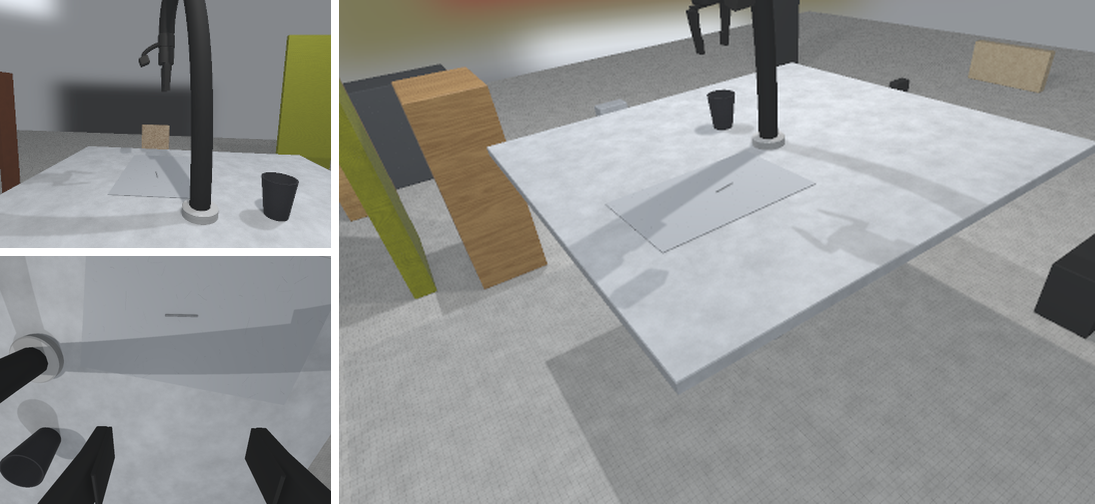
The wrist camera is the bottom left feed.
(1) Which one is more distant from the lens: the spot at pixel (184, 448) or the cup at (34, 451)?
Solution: The spot at pixel (184, 448)
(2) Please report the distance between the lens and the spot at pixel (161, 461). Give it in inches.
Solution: 19.8in
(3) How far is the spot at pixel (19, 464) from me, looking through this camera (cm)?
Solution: 42.5cm
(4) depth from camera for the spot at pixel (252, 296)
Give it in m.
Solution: 0.354m
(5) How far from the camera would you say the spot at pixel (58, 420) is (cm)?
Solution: 45.9cm
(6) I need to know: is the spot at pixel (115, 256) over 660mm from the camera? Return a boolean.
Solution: False
